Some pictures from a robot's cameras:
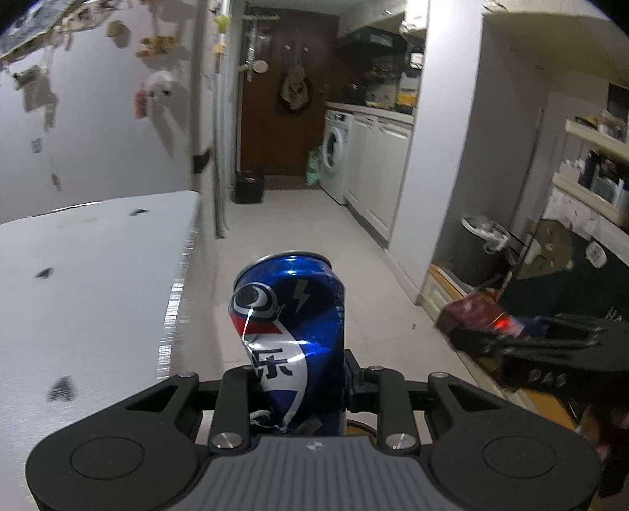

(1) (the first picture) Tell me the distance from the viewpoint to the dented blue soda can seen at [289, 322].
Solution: 0.11 m
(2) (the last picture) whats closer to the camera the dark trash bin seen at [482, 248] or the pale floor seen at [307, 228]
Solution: the dark trash bin
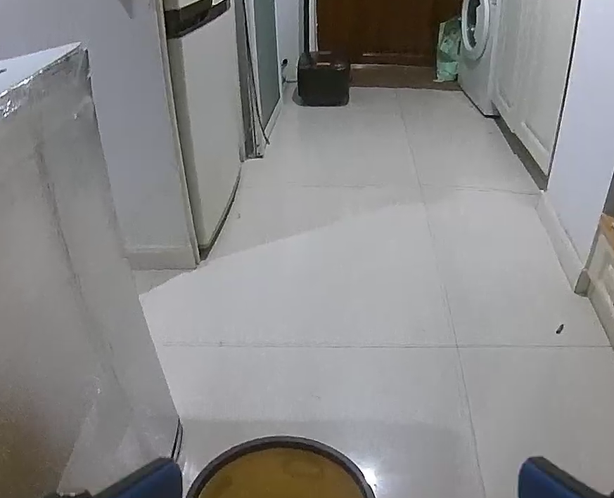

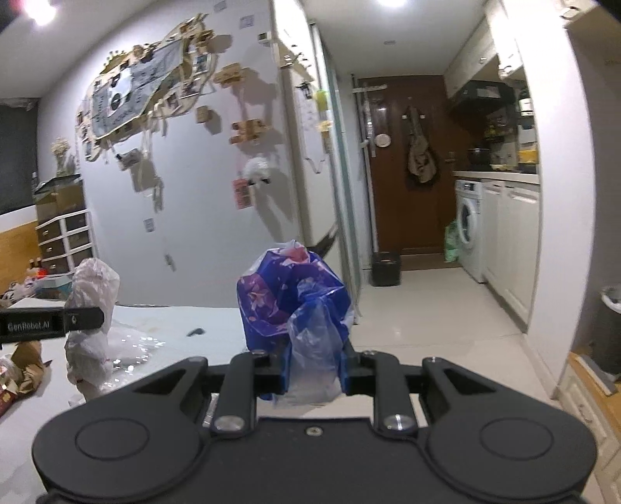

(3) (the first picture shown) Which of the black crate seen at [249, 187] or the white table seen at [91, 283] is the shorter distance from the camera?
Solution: the white table
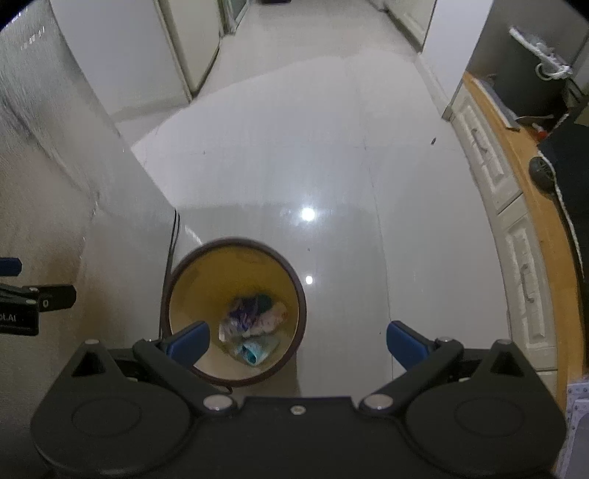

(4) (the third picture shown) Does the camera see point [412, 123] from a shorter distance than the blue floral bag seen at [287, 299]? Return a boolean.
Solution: false
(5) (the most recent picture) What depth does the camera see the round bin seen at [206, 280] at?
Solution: 0.54 m
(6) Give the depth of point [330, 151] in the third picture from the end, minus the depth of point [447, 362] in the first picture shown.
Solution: 0.92 m
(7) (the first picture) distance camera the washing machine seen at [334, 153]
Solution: 2.46 m
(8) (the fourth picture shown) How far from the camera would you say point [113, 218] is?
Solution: 0.44 m
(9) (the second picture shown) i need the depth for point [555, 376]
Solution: 1.07 m
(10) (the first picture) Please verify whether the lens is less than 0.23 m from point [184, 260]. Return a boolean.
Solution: false
